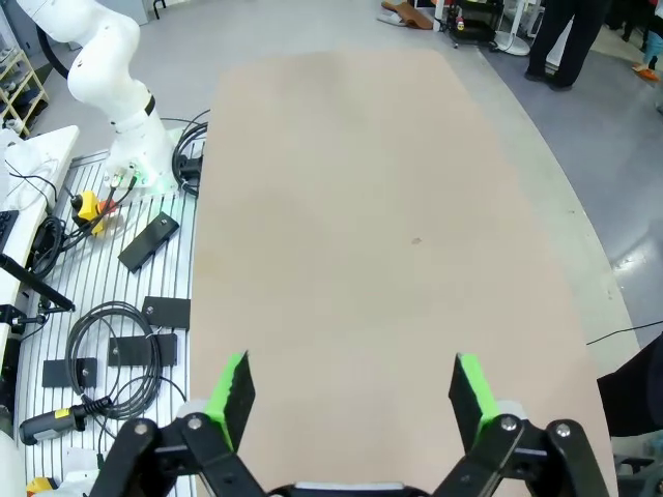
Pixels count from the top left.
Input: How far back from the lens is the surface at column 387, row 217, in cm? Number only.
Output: 59.7
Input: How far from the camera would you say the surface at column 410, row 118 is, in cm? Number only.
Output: 72.3
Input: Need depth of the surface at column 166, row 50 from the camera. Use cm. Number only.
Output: 253.8
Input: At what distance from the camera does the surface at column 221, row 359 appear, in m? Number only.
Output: 0.489
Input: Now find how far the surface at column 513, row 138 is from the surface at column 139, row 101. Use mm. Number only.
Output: 2000
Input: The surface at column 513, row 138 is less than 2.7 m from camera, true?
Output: Yes.
